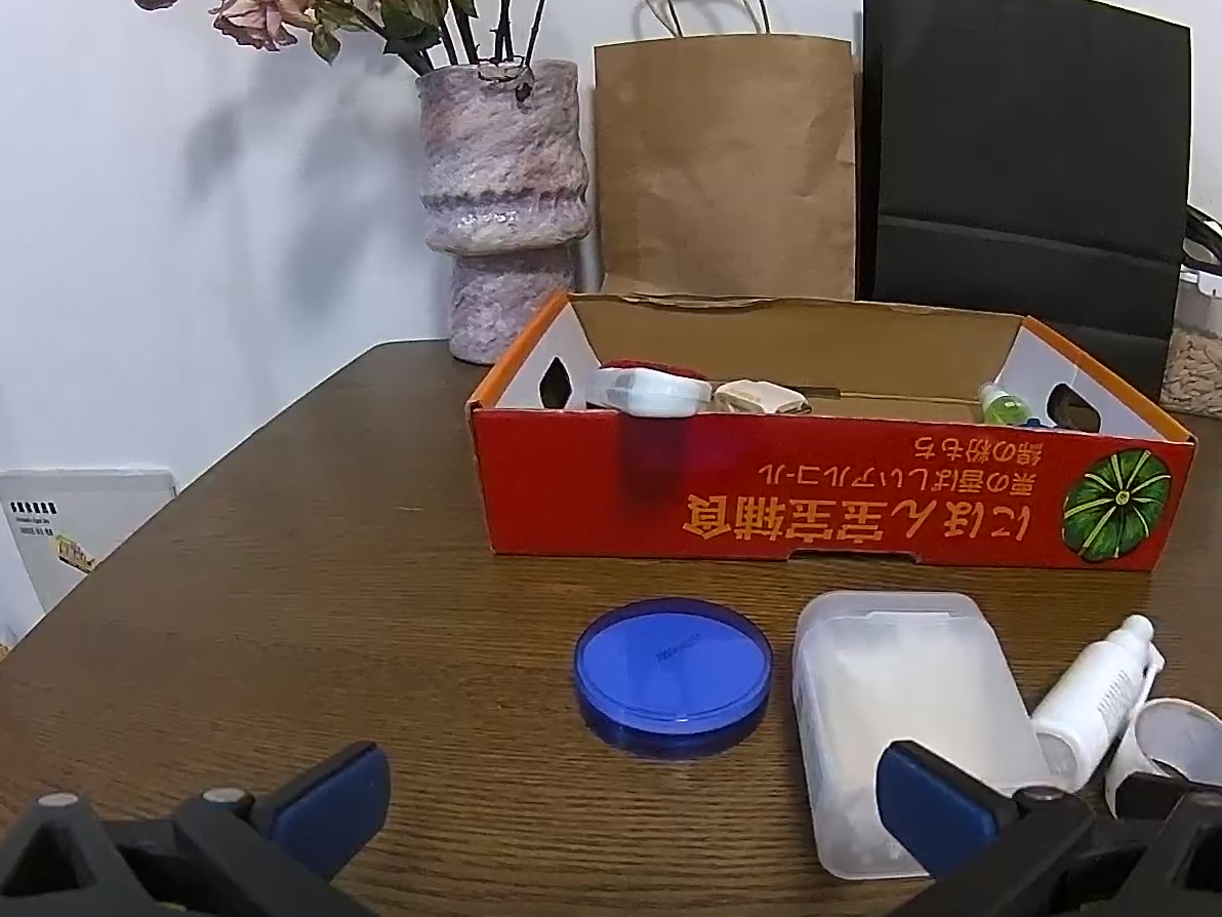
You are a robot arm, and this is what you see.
Which way should the cardboard box at (892, 465) be pushed to move it toward the middle of the photo, left or right?
left
With the camera held level facing south, which way from centre lies the cardboard box at (892, 465), west or east?
west
